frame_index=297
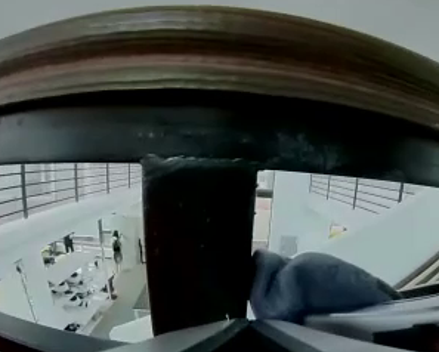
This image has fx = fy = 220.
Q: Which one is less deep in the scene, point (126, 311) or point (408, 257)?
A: I'd say point (408, 257).
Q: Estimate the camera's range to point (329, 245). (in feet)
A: I'd say 5.1 ft.
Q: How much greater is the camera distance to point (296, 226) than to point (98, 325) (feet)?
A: Around 11.1 ft, I think.
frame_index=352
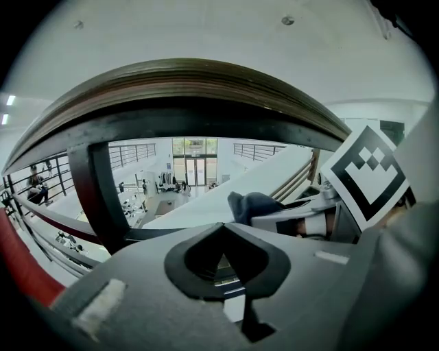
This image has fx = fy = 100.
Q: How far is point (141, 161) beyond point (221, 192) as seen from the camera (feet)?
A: 8.1 ft farther.
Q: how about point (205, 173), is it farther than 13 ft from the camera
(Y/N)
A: Y
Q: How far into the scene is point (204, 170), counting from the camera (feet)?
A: Point (204, 170) sits about 24.9 ft away.
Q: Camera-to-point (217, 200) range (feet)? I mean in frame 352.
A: Estimated at 5.8 ft.
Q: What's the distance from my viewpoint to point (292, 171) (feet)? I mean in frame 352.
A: I'd say 6.6 ft.
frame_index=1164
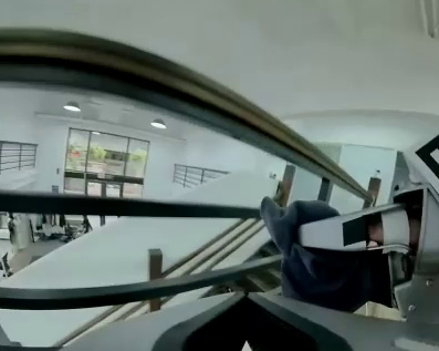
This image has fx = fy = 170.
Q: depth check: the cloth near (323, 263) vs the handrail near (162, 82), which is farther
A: Looks like the handrail.
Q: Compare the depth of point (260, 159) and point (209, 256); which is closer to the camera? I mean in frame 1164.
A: Point (209, 256) is closest.
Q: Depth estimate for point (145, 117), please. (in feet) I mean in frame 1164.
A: The depth is 19.2 ft.
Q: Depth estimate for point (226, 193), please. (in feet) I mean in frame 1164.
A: That's 6.9 ft.
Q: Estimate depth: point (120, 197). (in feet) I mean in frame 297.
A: About 16.9 ft from the camera.
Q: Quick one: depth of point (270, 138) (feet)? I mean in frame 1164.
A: Close to 1.2 ft.
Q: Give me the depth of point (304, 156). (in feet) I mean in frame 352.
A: Estimated at 6.6 ft.
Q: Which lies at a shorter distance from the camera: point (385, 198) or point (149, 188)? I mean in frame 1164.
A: Point (385, 198) is closer.
